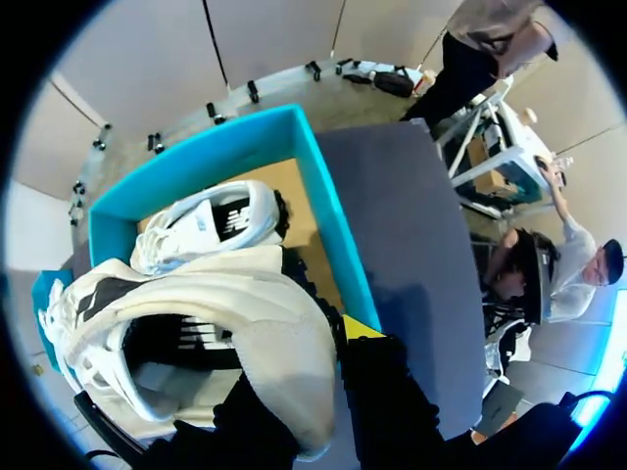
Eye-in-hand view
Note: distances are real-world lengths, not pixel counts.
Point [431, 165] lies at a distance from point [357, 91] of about 140.5 centimetres.
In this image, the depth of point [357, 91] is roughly 133.4 centimetres.
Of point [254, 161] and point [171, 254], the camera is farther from point [254, 161].
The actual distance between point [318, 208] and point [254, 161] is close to 14.0 centimetres.
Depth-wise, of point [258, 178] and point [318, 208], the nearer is point [318, 208].
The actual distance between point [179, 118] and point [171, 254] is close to 148.3 centimetres.
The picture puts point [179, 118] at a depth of 100.8 centimetres.
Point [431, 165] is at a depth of 39.0 centimetres.
